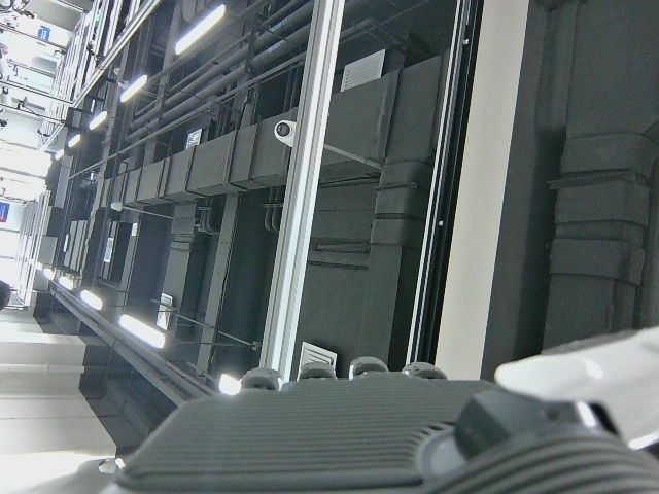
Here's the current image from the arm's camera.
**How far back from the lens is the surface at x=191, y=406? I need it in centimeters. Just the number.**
11

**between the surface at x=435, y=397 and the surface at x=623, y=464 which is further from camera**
surface at x=435, y=397

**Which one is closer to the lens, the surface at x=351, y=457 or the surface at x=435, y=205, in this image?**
surface at x=351, y=457

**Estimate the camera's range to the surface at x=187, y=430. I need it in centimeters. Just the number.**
10

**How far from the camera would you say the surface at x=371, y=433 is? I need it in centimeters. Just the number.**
10

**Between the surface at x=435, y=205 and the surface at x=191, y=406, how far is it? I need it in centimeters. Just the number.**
81

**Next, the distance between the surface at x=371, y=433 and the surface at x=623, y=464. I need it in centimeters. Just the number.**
5

